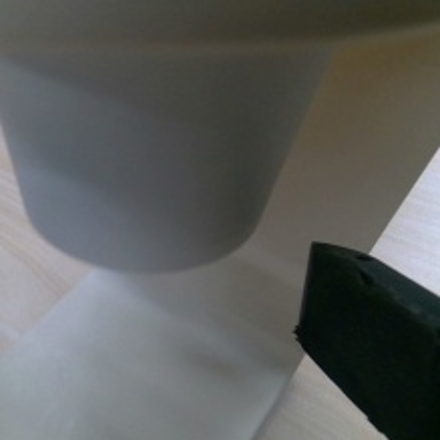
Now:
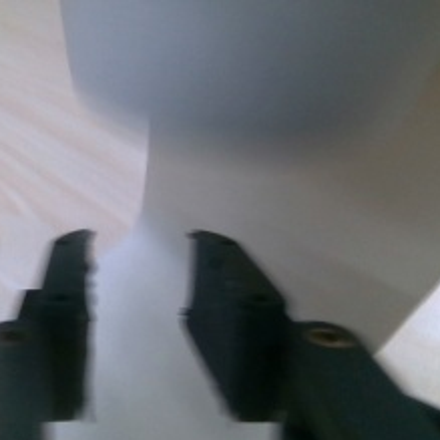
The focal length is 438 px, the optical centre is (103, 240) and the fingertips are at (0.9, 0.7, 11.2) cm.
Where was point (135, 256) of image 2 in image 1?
[99, 290]
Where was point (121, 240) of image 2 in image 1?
[84, 276]
